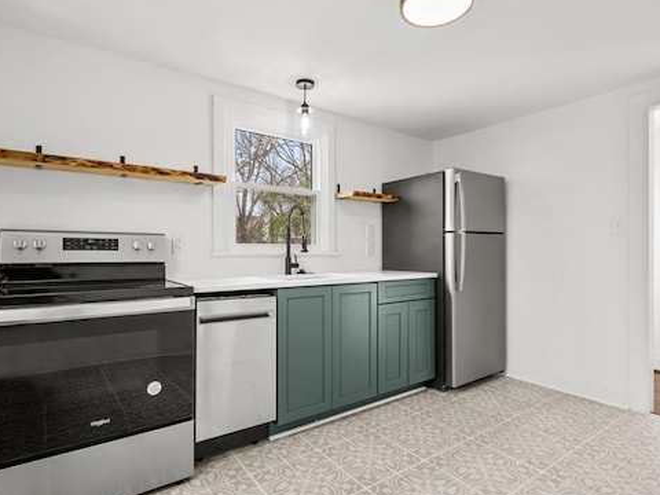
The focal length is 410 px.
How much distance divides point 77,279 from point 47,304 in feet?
1.94

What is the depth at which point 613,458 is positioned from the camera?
226cm

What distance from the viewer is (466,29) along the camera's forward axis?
226cm

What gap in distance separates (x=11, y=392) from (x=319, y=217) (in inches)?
95.9

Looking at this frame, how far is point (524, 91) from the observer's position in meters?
3.14

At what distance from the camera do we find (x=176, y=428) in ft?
6.54

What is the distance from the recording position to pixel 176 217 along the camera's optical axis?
2.70 meters

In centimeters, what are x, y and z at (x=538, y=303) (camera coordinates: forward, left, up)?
(358, -182, -49)

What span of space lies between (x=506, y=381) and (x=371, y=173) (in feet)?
7.36

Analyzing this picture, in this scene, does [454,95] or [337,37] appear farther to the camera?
[454,95]

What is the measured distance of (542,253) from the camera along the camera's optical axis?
11.7 feet

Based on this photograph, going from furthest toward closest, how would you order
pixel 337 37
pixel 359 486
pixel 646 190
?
pixel 646 190, pixel 337 37, pixel 359 486

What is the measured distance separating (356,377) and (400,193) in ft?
5.70

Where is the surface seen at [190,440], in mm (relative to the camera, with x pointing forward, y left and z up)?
(2029, 712, -983)

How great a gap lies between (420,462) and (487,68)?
8.14 ft

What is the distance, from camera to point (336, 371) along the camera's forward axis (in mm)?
2738

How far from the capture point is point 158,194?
264 centimetres

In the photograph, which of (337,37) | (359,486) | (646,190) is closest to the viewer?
(359,486)

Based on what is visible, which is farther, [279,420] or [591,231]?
[591,231]

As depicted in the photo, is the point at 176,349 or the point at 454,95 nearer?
the point at 176,349

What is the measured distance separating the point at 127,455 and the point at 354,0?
2.41m

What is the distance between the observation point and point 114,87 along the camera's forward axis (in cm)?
250

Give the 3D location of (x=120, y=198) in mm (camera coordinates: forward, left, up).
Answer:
(2497, 1303, 301)
